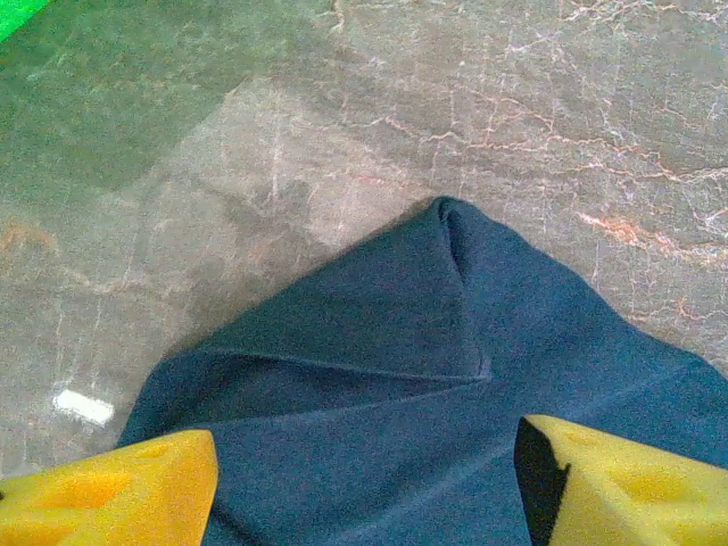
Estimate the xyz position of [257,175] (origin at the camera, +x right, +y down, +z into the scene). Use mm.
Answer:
(-37, -36, 166)

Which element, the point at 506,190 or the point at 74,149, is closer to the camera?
the point at 74,149

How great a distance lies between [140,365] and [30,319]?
41mm

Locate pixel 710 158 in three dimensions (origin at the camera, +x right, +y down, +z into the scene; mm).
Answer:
(161, -53, 202)

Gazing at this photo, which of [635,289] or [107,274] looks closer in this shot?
[107,274]

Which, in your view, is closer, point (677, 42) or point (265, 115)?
point (265, 115)

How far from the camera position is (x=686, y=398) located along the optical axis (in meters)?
0.212

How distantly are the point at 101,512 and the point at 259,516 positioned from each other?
135mm

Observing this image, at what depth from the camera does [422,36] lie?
17.0cm

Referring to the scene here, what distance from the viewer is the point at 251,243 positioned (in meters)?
0.169

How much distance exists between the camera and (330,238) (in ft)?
0.571

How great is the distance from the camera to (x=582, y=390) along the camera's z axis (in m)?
0.202

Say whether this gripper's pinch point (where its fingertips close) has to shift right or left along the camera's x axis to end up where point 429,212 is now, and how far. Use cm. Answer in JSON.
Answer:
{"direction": "right", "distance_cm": 2.6}

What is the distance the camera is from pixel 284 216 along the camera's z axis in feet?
0.556

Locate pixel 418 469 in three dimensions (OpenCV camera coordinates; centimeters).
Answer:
(2.5, 8.3, 18.9)

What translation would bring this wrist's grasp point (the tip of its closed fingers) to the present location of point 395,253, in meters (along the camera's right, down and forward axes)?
(0.013, -0.043, 0.081)

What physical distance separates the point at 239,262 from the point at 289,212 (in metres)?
0.027

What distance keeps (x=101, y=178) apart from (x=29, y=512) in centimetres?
12.4

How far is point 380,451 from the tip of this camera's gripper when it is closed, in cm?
9.9

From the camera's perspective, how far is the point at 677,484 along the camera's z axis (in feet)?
0.219

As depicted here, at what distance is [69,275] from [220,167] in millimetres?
66

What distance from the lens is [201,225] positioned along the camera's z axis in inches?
6.47

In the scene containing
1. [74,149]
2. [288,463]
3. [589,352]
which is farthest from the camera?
[589,352]

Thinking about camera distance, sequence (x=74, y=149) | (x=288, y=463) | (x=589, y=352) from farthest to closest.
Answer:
1. (x=589, y=352)
2. (x=288, y=463)
3. (x=74, y=149)

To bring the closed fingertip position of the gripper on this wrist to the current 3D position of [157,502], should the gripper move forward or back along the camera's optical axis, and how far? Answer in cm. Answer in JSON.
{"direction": "back", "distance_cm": 2.4}

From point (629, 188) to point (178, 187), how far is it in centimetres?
18.8

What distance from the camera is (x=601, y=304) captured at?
0.647ft
